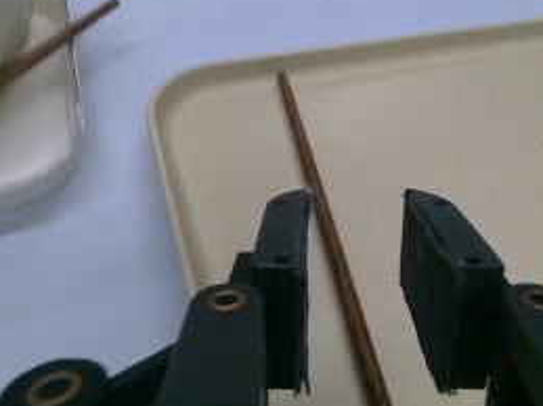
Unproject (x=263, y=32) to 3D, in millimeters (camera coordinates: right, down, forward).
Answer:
(-4, -97, 260)

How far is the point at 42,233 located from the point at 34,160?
0.036 m

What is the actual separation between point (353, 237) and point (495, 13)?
21.6 centimetres

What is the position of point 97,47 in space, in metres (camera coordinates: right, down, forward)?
(-0.090, -0.081, 0.243)

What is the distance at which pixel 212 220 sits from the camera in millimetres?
174

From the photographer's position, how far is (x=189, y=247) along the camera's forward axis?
6.30 inches

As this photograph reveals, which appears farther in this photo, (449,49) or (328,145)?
(449,49)

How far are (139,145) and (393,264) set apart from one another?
11.8 cm

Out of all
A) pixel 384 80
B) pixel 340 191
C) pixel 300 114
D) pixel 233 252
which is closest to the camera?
pixel 233 252

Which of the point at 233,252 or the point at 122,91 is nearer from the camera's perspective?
the point at 233,252

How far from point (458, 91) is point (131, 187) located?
0.551ft

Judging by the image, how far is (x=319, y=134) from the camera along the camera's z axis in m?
0.205

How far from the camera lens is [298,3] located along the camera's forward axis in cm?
28.3

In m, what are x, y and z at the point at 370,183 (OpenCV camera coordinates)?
(0.042, -0.008, 0.189)

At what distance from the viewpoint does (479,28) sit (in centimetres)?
25.1

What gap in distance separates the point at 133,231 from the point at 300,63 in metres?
0.118

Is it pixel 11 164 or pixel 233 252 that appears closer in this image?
pixel 233 252

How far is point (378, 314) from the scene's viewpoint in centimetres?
15.2

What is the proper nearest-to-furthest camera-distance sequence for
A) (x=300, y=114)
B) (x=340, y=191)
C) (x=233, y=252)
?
(x=233, y=252)
(x=340, y=191)
(x=300, y=114)

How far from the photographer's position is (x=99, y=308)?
154 mm

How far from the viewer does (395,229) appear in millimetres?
174

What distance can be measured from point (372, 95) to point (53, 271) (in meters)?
0.160

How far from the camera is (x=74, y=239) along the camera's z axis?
0.560 ft
